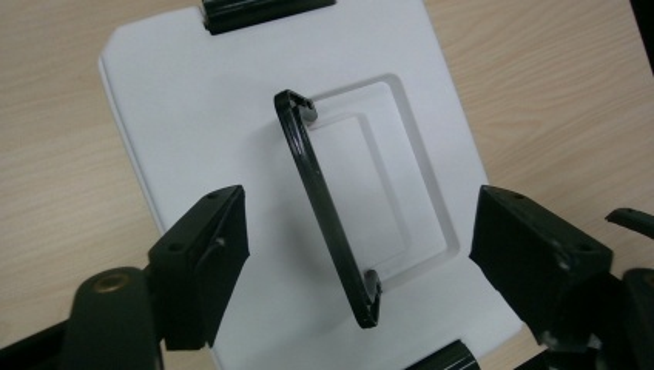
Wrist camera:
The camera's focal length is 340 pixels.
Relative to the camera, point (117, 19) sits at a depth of 27.7cm.
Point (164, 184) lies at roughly 15.7cm from the camera.
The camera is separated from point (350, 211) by 17.9cm.
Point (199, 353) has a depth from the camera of 28.9cm.
